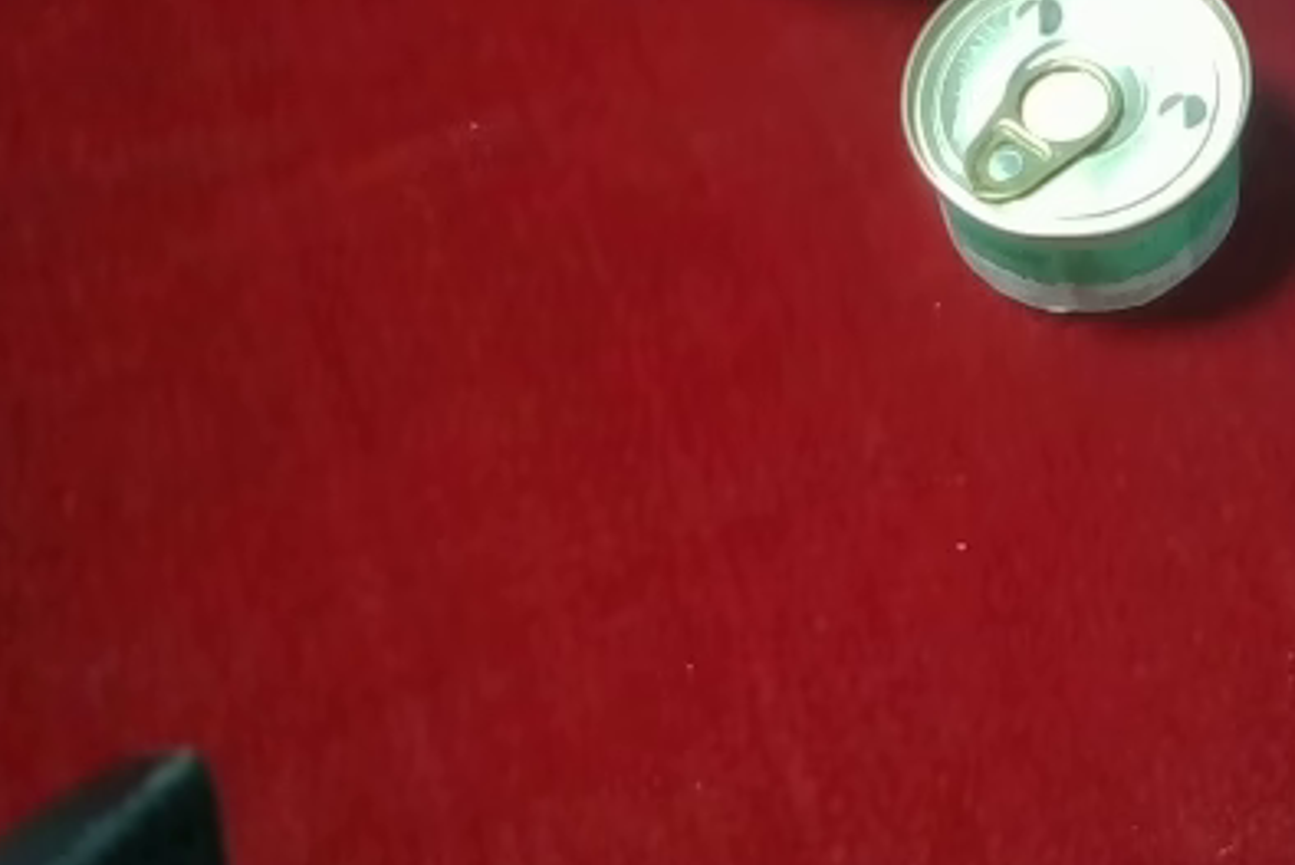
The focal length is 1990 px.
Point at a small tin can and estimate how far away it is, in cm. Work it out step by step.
Pixel: (1076, 87)
Opposite edges: (905, 128), (1244, 128)
Span in the image = 1244 - 905 = 339 px
Physical span ≈ 6.5 cm
Depth = focal length · physical span / span in the image = 1990 · 6.5 / 339 = 38.2 cm
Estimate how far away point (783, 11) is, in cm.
45.7
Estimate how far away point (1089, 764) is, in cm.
36.6
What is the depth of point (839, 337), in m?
0.418
